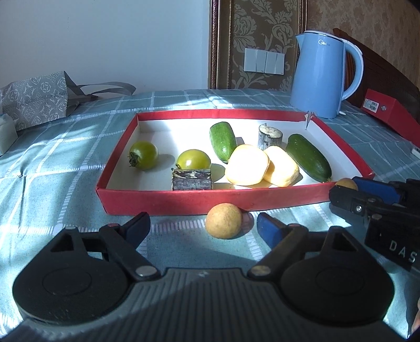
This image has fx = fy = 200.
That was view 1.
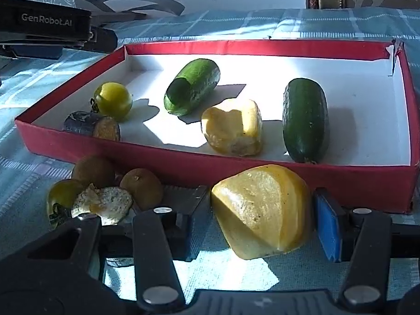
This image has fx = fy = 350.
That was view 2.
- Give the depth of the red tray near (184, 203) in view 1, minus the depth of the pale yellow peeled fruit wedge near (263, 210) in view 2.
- 3.7 cm
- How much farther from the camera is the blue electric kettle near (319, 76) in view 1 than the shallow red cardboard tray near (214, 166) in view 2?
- 21.0 cm
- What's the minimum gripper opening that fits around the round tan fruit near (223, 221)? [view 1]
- 2.9 cm
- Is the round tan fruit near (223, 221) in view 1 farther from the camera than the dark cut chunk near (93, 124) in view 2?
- Nope
